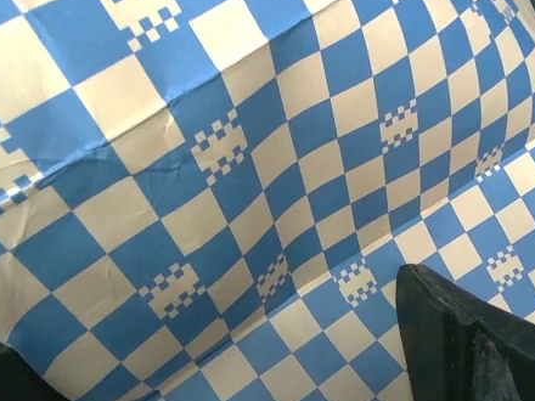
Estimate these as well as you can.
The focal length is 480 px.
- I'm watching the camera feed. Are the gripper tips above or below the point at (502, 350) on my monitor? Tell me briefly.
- The gripper tips appear above the point at (502, 350) in the camera image.
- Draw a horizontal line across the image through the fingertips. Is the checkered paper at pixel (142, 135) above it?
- Yes.
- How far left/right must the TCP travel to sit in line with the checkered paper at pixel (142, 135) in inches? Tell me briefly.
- Roughly 0.8 inches left for the checkered paper at pixel (142, 135).
